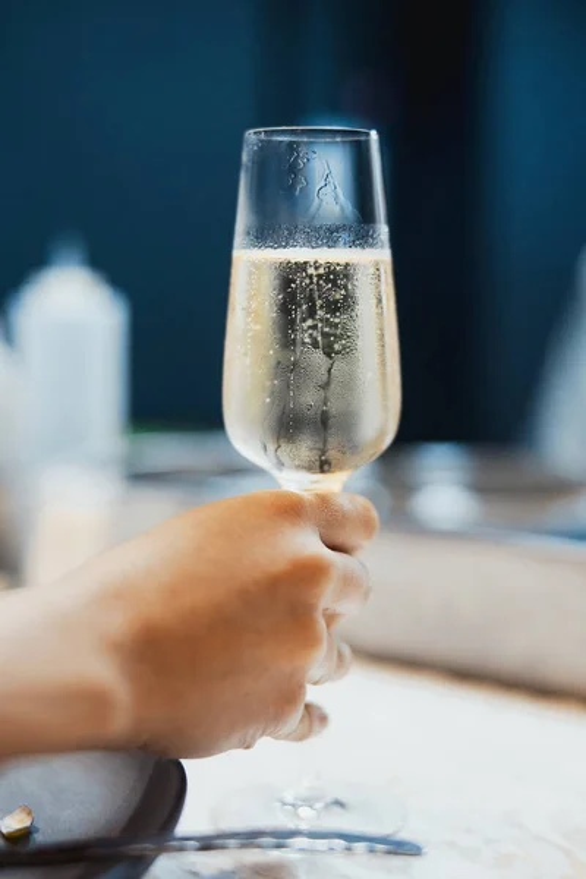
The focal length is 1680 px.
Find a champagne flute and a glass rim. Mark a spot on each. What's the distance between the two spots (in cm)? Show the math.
Champagne flute: at (311, 356), depth ≈ 55.0 cm
Glass rim: at (312, 134), depth ≈ 55.5 cm
Difference across the image ≈ 7.4 cm
Depth difference = 55.5 - 55.0 = 0.5 cm
Total distance = √(difference across the image² + depth difference²) = √(7.4² + 0.5²) = 7.4 cm
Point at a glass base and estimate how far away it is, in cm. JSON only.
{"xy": [314, 807], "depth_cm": 54.6}
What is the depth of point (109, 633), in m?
0.465
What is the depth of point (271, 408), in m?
0.558
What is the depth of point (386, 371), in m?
0.565
